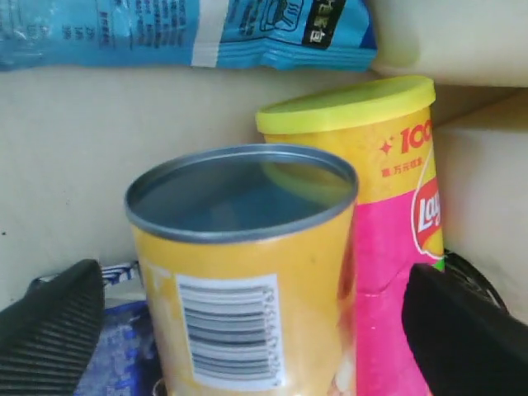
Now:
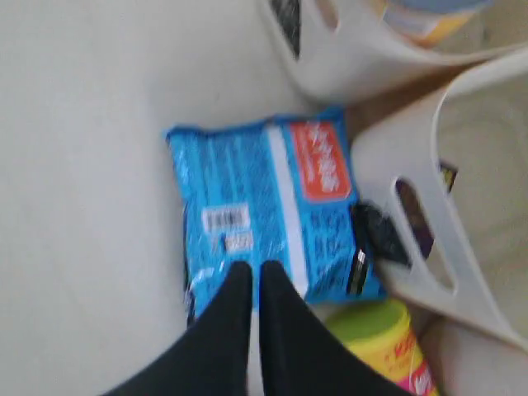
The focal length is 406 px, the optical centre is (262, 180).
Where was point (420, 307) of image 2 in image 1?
hidden
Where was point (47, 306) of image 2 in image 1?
out of view
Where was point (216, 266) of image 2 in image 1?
out of view
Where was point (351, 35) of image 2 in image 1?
out of view
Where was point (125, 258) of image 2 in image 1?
out of view
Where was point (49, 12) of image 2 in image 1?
out of view
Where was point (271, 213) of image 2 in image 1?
out of view
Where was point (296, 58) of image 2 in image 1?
out of view
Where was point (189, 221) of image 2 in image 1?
out of view
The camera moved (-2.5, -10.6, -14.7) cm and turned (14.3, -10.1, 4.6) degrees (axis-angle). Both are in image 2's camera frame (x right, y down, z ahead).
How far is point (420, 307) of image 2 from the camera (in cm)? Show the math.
Same point in image 1: hidden, so can't triangulate
Estimated depth: about 36.7 cm
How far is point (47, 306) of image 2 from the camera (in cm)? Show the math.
Same point in image 1: out of view, so can't triangulate
Estimated depth: about 28.6 cm
